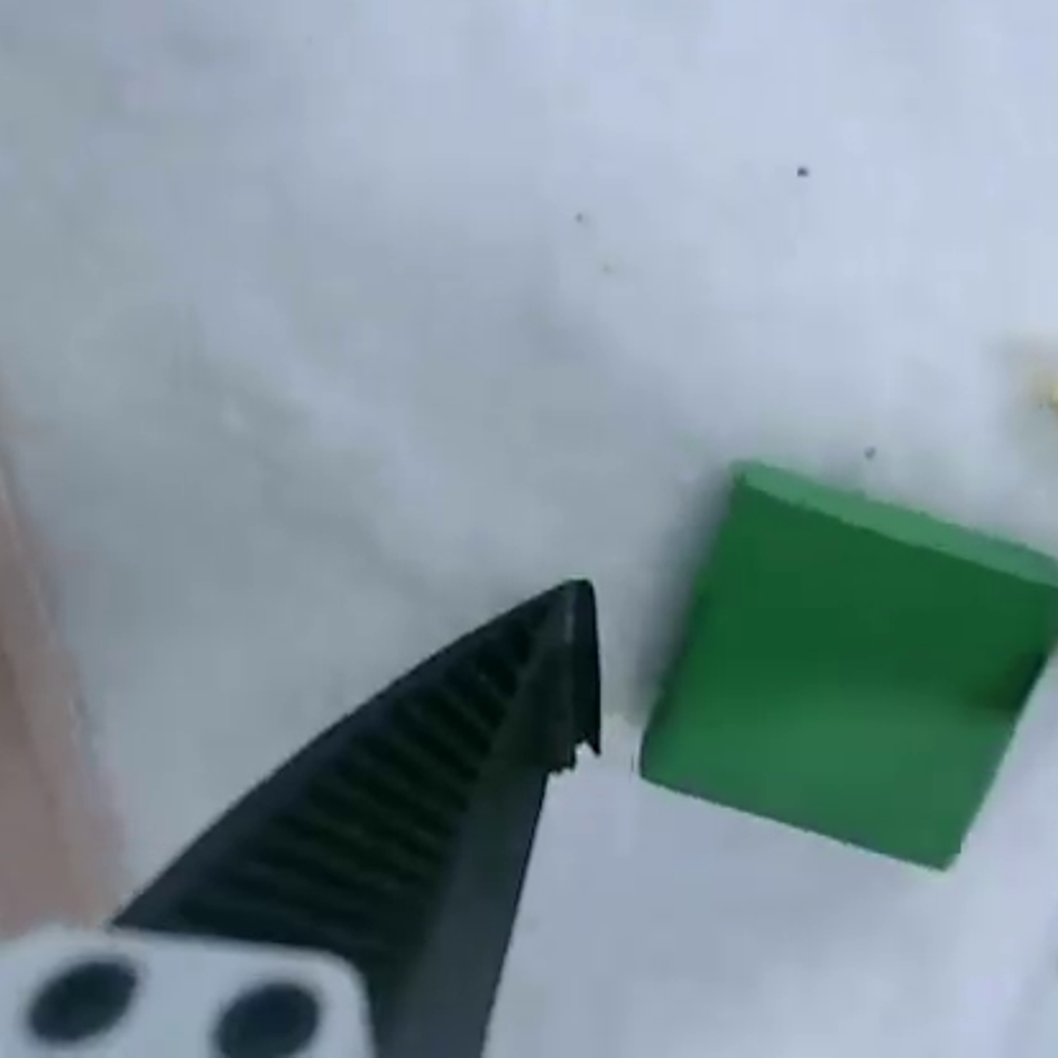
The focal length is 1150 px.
### please estimate depth for the green square at (870, 637)
[1] 11.7 centimeters
[2] 30.9 centimeters
[3] 7.2 centimeters
[4] 19.0 centimeters
[1] 11.7 centimeters

### How wide is the green square at (870, 637), so I know how far to open the claw?
[1] 16.2 centimeters
[2] 3.5 centimeters
[3] 34.8 centimeters
[4] 7.6 centimeters
[2] 3.5 centimeters

